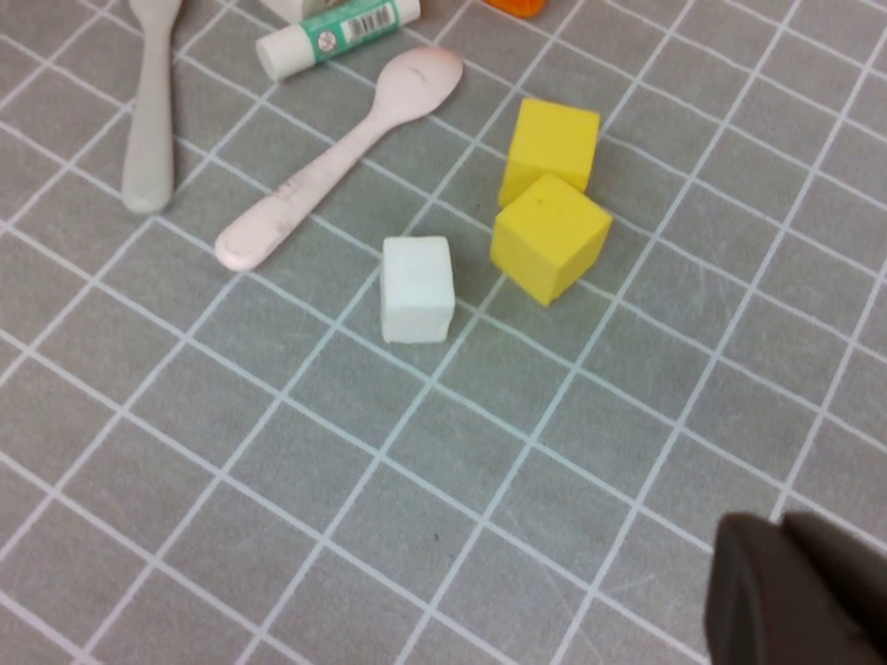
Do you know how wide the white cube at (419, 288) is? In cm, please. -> 2.9
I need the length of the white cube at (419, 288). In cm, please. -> 4.6
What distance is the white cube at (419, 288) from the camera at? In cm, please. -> 33.5
